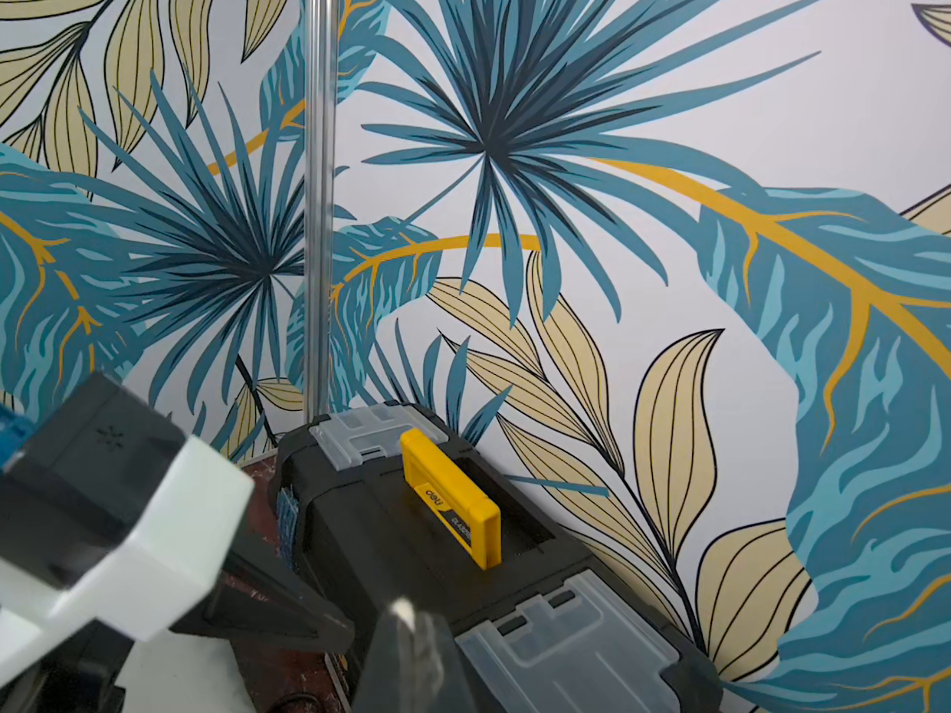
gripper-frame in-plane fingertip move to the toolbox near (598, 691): 11cm right and 23cm down
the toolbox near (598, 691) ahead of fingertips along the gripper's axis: 13cm
